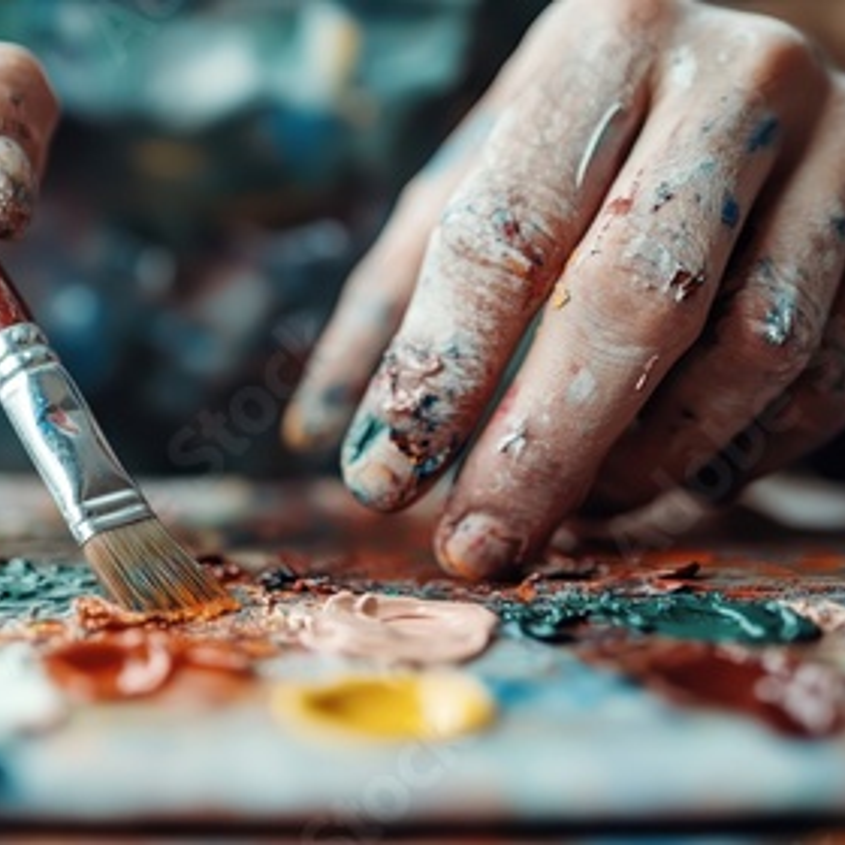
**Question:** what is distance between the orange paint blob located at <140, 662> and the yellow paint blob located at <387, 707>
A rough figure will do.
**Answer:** The distance is about 38 millimetres.

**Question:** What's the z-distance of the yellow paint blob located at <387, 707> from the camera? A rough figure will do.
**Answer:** Its depth is about 284 millimetres.

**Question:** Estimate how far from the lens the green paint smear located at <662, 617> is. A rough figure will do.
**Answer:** It's roughly 321 millimetres from the lens.

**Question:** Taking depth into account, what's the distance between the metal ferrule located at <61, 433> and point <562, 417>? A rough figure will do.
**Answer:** roughly 85 millimetres

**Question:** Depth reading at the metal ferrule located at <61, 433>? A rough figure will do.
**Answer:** It's 338 millimetres away.

